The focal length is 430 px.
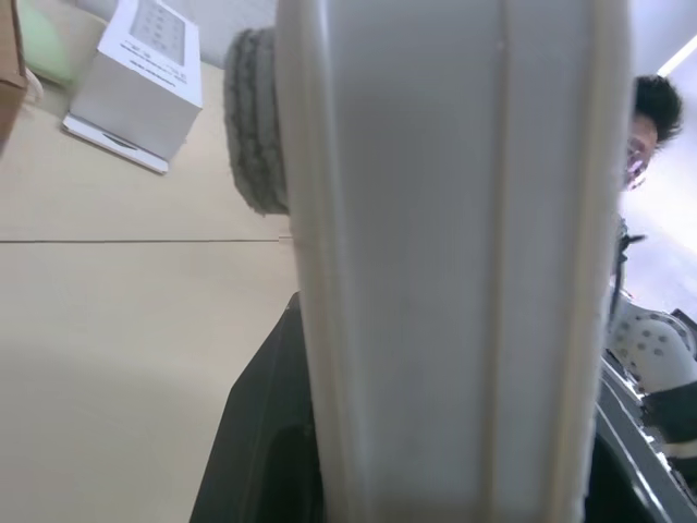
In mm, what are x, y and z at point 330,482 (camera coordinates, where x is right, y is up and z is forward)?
(-3, -31, 60)

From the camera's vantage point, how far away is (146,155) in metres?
0.357

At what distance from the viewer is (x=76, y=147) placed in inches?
12.34

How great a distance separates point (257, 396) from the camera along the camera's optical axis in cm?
6.4

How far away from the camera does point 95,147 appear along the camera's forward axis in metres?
0.326

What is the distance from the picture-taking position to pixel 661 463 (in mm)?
62

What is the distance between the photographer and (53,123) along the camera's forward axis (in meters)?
0.315

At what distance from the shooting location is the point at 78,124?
1.071 feet

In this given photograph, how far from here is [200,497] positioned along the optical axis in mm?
55

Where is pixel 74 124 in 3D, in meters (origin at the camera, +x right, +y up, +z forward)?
(-0.208, 0.105, 0.322)

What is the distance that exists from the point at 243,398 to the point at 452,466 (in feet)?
0.104

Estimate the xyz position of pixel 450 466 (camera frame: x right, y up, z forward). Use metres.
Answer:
(0.014, -0.028, 0.059)

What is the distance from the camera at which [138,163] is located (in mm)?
348
